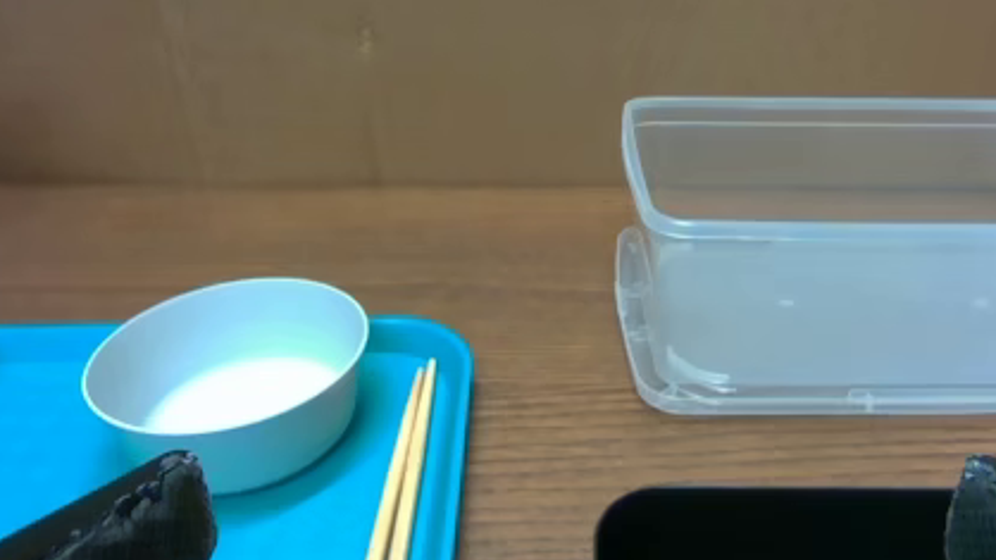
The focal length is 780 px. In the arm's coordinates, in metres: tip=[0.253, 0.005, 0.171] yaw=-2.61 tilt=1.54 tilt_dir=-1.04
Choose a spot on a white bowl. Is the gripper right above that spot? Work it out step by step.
White bowl: pixel (220, 377)
Spot straight below the gripper: below the image
Error right in the image ≈ -0.184 m
Error up in the image ≈ 0.245 m
Image right, in the arm's axes = (cos(yaw), sin(yaw)) = (cos(-2.61), sin(-2.61)) = (-0.862, -0.507)
Image up, in the arm's axes = (-sin(yaw), cos(yaw)) = (0.507, -0.862)
Move = error right * image right + error up * image up = -0.184 * (-0.862, -0.507) + 0.245 * (0.507, -0.862) = (0.283, -0.118) m
New position = tip + move = (0.253, 0.005) + (0.283, -0.118) = (0.536, -0.113) m
Length of the move = sqrt(0.283^2 + (-0.118)^2) = 0.307 m
Lined up (within 0.02 m)? 0.307 >= 0.02, so no
